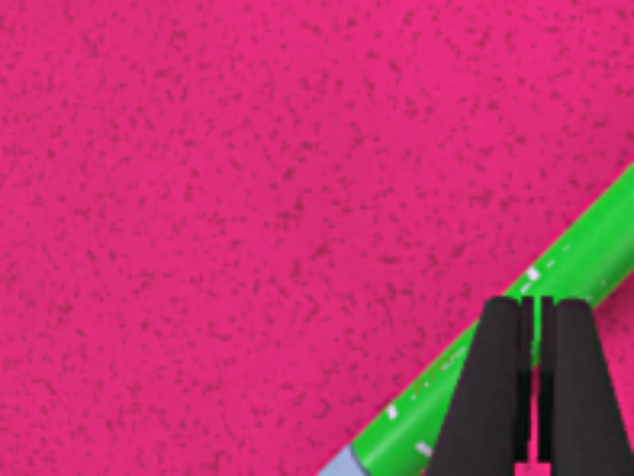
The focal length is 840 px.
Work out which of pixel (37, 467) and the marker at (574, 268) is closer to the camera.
marker at (574, 268)

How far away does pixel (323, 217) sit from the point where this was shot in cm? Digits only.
15.5

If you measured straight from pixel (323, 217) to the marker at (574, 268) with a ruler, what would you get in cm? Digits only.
4.9

